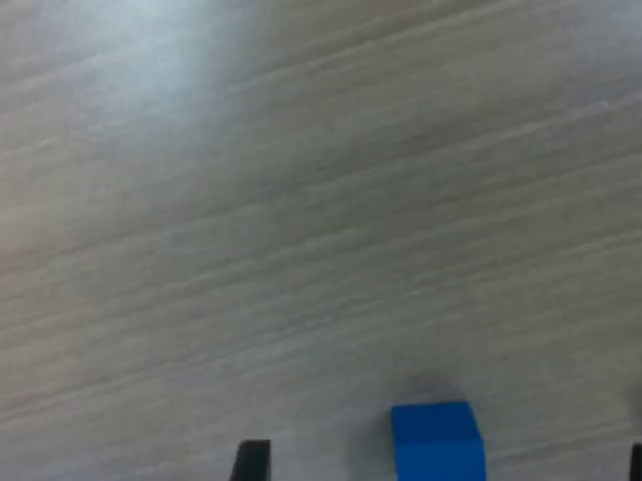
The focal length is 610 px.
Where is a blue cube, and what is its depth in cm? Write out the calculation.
Position in the image: (437, 436)
Opposite edges: (396, 446), (482, 440)
Size in pixels = sqrt((482 - 396)^2 + (446 - 440)^2) = 86 px
True size: about 2.5 cm
Depth = focal length * true size / size in pixels = 610 * 2.5 / 86 = 17.7 cm
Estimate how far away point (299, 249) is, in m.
0.197
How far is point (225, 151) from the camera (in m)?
0.193
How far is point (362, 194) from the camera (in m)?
0.193
